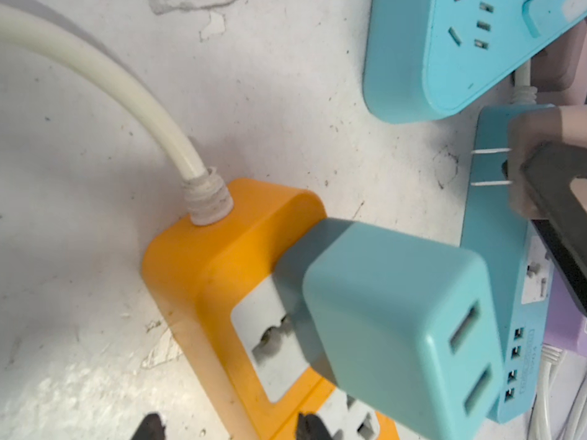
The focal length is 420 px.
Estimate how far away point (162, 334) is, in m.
0.13
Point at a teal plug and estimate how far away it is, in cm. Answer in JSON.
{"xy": [386, 296], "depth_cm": 8.6}
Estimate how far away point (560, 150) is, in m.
0.15
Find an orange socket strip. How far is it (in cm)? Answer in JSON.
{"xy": [208, 265], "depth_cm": 10.4}
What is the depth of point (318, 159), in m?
0.16
